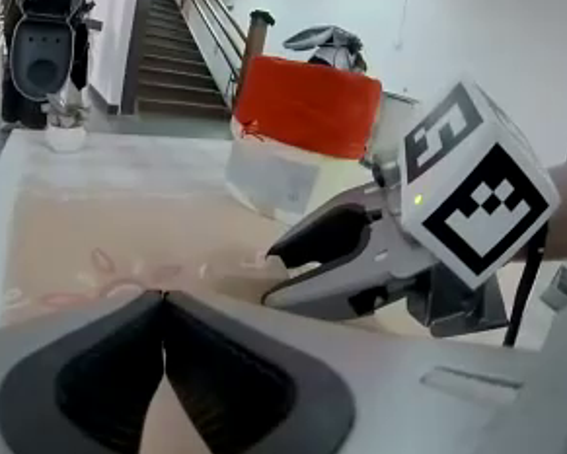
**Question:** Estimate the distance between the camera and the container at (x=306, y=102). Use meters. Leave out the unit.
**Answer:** 0.32

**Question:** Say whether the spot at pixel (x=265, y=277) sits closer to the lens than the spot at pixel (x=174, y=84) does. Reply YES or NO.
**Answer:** YES

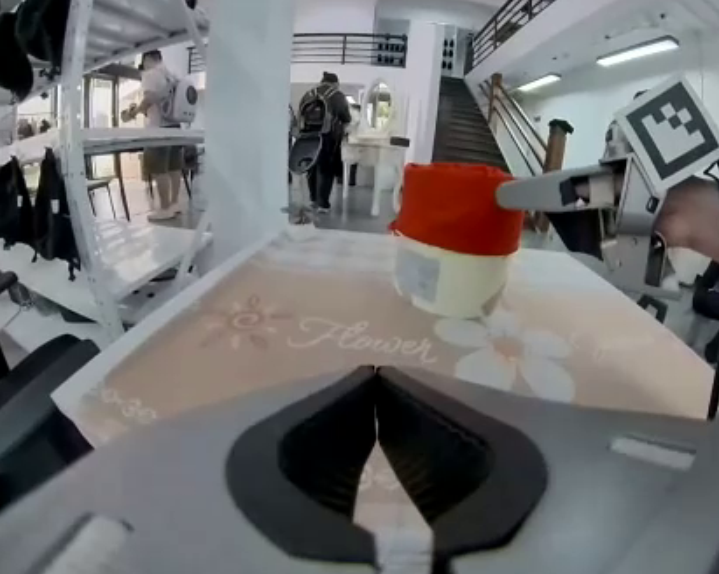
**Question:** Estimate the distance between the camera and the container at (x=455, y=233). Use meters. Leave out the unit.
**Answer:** 0.30

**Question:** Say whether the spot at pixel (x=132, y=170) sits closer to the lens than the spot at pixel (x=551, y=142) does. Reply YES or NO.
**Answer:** NO

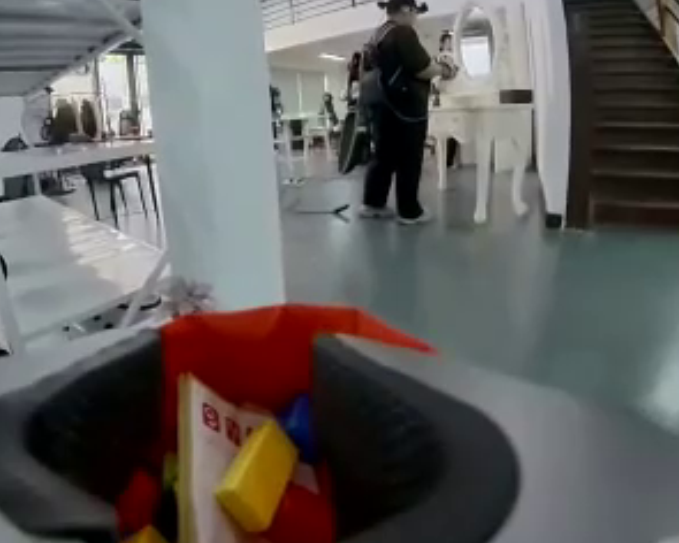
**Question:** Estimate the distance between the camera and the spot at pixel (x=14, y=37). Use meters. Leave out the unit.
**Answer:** 0.60

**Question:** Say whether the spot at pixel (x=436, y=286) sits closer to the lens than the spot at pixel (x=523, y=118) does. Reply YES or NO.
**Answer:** YES

